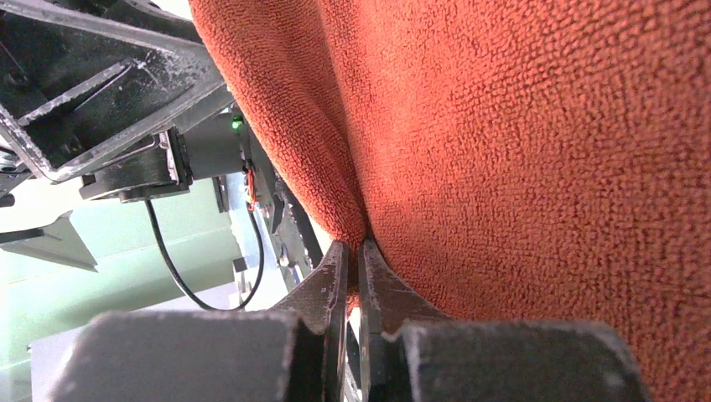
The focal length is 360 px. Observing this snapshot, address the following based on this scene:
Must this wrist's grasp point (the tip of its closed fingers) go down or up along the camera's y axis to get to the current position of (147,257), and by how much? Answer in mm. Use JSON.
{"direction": "down", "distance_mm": 243}

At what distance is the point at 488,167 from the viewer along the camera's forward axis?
8.4 cm

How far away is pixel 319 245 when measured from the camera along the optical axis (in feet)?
0.85

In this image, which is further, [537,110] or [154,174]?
[154,174]

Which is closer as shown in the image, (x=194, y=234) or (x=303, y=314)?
(x=303, y=314)

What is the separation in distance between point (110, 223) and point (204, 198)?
364 mm

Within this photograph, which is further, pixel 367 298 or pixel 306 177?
pixel 306 177

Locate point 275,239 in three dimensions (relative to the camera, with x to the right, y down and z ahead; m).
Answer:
(-0.087, 0.040, 0.379)

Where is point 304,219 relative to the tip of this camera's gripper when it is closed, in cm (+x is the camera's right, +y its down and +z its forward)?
(-4.3, -0.1, 15.1)

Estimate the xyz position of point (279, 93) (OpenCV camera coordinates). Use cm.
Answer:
(-2.8, -3.8, 12.6)

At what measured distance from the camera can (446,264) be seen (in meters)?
0.10

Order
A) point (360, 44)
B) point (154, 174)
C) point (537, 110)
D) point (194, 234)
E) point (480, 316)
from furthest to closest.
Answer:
point (194, 234) → point (154, 174) → point (360, 44) → point (480, 316) → point (537, 110)

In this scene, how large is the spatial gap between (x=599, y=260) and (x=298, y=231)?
255 mm

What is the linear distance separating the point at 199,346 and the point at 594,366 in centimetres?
3.4

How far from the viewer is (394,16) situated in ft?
0.33

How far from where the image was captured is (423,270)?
0.12m

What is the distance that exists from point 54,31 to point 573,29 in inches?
6.48

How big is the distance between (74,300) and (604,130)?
2190 millimetres

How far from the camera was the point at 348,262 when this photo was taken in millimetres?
111

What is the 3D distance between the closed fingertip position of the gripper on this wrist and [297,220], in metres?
0.16

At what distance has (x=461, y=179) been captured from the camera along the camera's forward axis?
92mm

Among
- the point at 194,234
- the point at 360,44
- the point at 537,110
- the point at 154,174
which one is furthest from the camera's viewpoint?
the point at 194,234

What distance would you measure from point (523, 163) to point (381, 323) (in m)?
0.04

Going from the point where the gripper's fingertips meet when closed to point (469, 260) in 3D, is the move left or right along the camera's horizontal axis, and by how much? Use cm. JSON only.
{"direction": "right", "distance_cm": 3.1}

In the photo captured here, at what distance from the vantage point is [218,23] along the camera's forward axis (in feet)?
0.39

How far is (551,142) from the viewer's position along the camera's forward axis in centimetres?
6.9

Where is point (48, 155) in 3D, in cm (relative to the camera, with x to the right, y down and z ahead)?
(-12.0, -1.8, 13.8)
